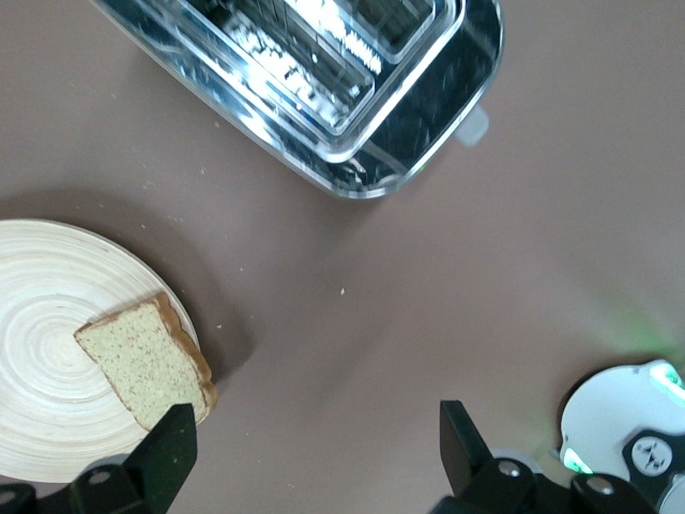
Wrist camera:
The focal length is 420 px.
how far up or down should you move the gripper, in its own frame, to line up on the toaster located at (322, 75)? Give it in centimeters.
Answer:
up: 17.7 cm
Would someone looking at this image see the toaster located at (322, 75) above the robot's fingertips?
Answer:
yes
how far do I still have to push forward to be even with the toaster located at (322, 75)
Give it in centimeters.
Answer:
16.2 cm
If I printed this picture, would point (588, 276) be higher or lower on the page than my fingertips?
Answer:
higher
